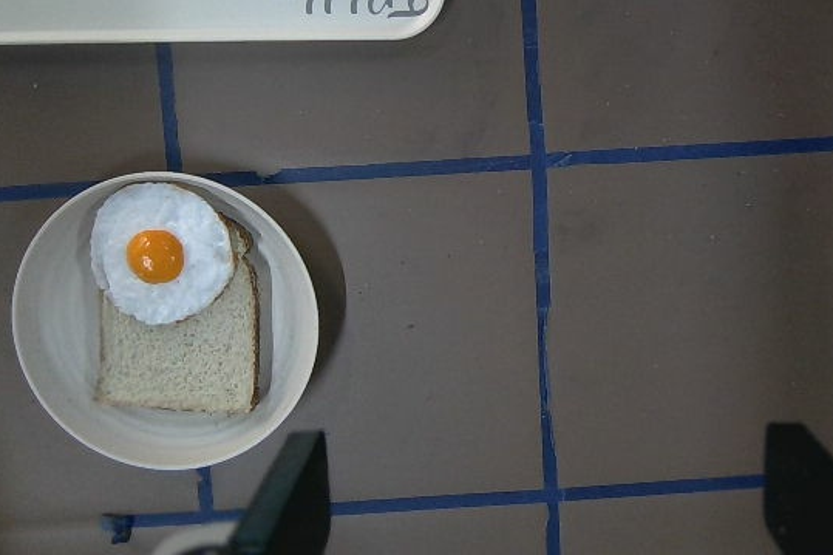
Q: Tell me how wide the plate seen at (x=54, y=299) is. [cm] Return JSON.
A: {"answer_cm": 19.9}
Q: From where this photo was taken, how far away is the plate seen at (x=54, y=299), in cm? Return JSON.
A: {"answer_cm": 48.3}
